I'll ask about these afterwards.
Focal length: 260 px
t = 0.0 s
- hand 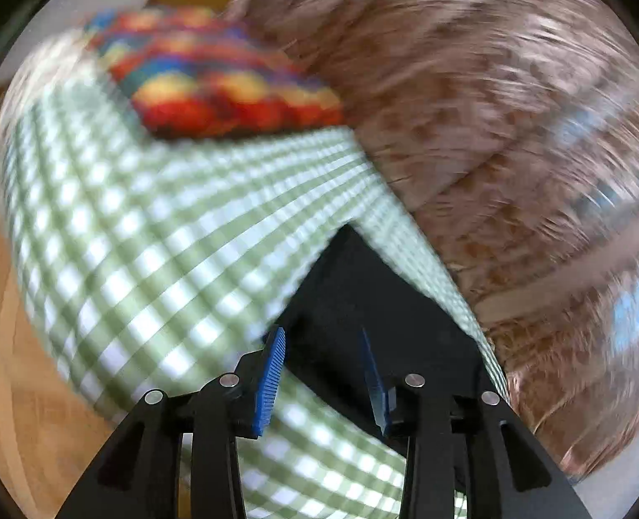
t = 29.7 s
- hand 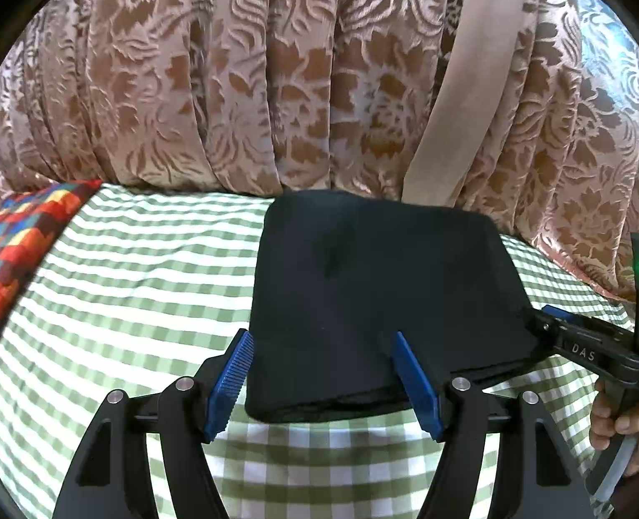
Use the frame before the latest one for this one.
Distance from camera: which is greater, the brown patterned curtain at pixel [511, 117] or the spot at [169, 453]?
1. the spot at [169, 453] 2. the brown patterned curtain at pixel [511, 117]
2. the brown patterned curtain at pixel [511, 117]

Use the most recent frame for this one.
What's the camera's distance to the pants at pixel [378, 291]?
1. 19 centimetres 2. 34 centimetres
1. 19 centimetres

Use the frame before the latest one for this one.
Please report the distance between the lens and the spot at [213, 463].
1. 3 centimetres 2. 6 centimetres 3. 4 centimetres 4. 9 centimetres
3. 4 centimetres

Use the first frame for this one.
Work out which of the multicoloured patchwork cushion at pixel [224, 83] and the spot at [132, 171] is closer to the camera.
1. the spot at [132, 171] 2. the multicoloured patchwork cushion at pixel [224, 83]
1. the spot at [132, 171]

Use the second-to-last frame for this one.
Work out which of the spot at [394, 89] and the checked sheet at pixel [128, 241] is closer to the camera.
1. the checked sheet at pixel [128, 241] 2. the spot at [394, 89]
1. the checked sheet at pixel [128, 241]

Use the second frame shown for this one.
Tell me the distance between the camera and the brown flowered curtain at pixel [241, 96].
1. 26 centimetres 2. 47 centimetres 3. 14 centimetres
1. 26 centimetres

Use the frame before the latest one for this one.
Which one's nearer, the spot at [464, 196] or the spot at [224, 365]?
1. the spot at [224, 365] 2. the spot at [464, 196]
1. the spot at [224, 365]

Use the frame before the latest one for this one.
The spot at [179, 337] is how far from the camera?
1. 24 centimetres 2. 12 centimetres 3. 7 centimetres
2. 12 centimetres

